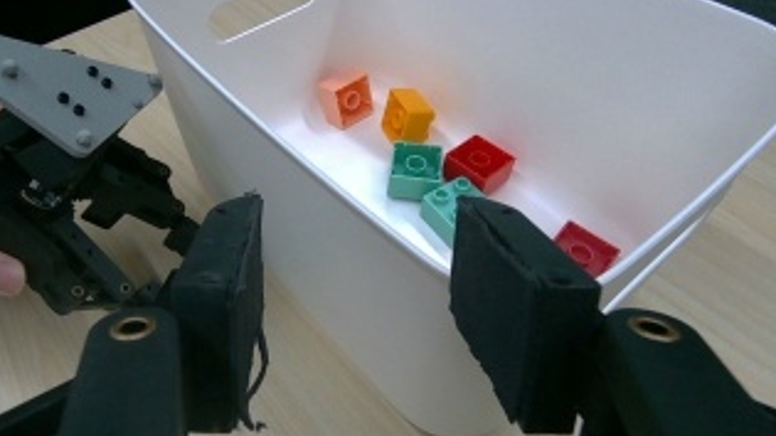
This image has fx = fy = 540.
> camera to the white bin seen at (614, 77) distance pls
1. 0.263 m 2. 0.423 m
1.
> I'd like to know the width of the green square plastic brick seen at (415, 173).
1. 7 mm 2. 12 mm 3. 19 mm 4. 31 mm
4.
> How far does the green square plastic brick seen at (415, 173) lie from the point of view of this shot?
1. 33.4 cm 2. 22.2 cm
1.
